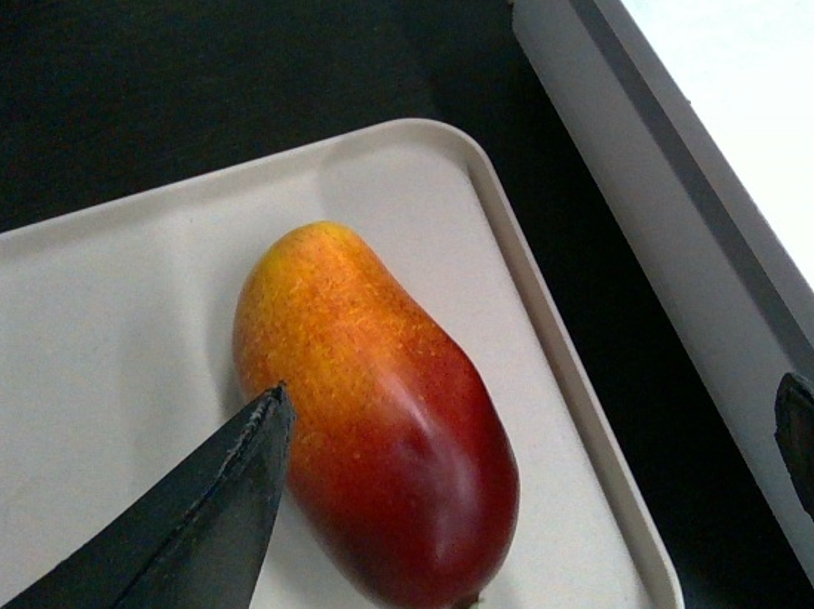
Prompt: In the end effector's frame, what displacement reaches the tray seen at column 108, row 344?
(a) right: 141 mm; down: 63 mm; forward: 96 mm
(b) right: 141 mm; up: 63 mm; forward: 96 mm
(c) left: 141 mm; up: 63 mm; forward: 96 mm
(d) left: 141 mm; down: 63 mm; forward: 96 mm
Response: d

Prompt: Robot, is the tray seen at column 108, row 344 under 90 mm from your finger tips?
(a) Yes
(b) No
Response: b

